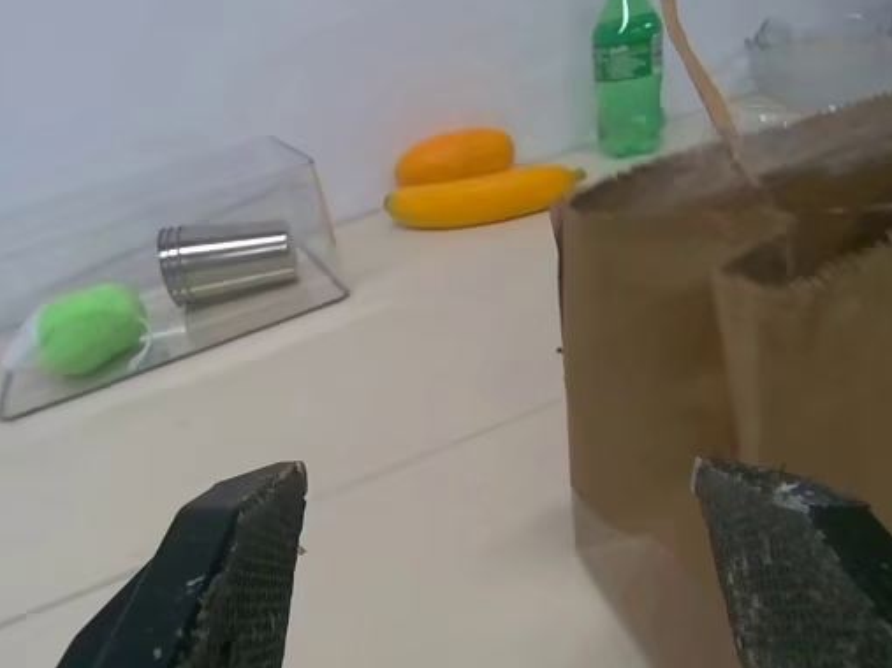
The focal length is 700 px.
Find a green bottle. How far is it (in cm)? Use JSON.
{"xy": [630, 29], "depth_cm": 60.2}
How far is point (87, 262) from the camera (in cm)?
46.7
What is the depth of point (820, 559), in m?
0.071
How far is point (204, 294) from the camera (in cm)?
50.8
